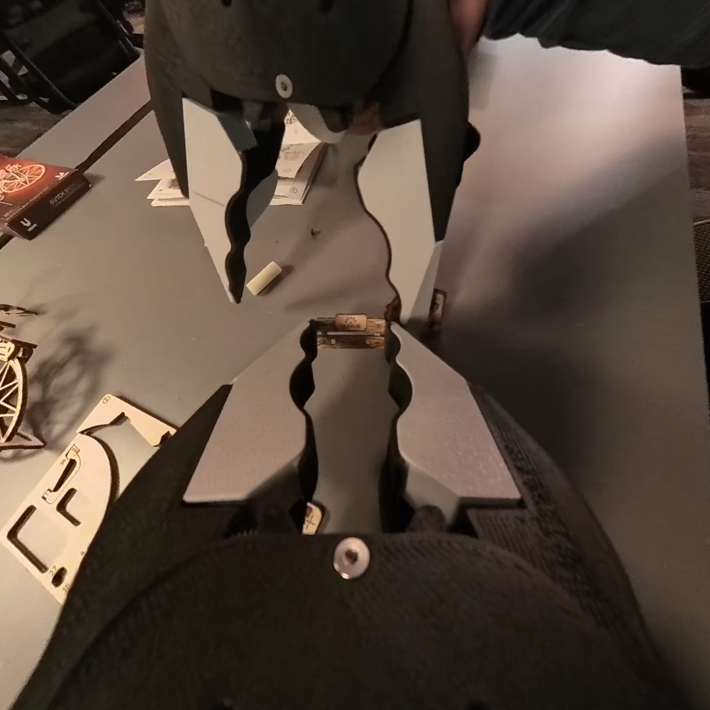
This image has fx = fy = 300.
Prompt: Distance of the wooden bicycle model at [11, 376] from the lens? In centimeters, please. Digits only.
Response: 19.4

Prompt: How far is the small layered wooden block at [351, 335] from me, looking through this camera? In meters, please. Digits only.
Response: 0.152

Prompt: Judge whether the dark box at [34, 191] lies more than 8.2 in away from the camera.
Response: yes

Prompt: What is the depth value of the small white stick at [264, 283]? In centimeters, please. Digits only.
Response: 21.5

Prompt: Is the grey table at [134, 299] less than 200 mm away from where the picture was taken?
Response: no

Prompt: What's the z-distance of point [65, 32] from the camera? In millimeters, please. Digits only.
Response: 1334

